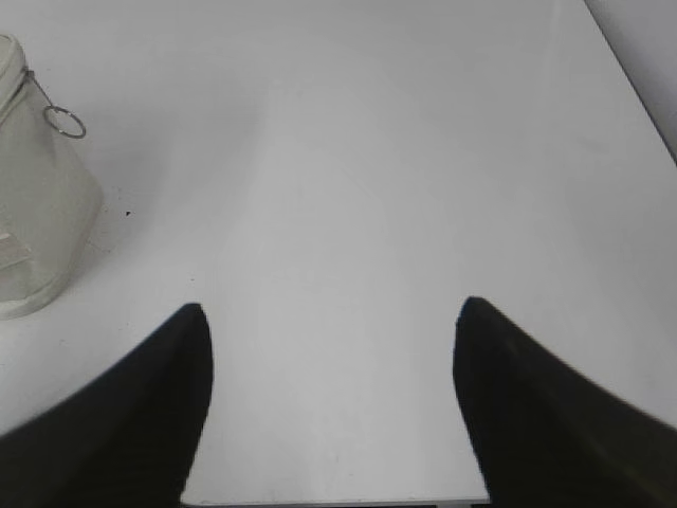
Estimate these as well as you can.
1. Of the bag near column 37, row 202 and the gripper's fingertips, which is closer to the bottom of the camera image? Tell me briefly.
The gripper's fingertips are closer to the bottom edge than the bag near column 37, row 202.
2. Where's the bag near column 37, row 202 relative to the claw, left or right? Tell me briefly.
Looks like left.
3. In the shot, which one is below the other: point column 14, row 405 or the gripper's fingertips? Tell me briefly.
In the shot, point column 14, row 405 is below the gripper's fingertips.
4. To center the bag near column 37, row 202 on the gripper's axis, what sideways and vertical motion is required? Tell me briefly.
Move 18.2 centimeters left and 4.4 centimeters down.
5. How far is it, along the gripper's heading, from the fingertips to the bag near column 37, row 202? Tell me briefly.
21.1 centimeters or so.
